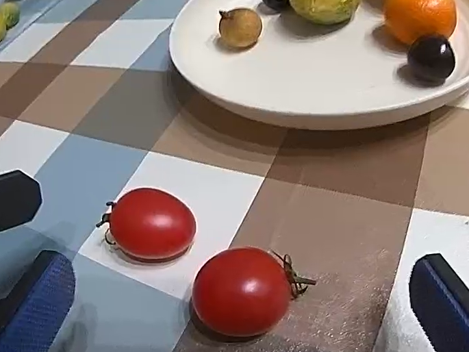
Input: Which way would a fan aimed from the long tomato at pixel [150, 224] at the orange at pixel [420, 8] push the air, right or left as seen by the camera?
Output: Right.
Input: A cursor meant for the long tomato at pixel [150, 224] was placed on the orange at pixel [420, 8] by mistake. Which direction, as seen in this photo, corrects it: right or left?
Output: Left.
